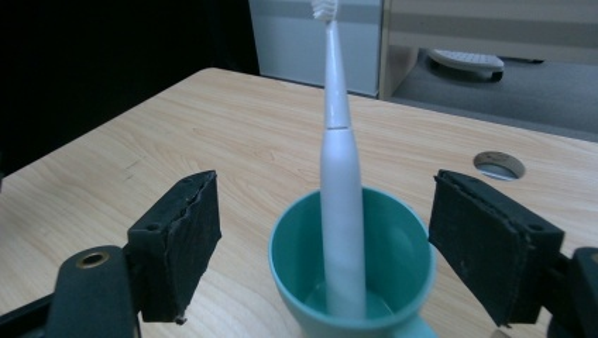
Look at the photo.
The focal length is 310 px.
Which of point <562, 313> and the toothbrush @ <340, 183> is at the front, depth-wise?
Point <562, 313>
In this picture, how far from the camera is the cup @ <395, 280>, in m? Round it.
About 0.21 metres
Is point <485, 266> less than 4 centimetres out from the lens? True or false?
False
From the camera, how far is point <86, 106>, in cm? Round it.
About 101 centimetres
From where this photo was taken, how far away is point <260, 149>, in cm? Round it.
About 40 centimetres
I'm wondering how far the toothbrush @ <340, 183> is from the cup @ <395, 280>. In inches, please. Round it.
About 4 inches
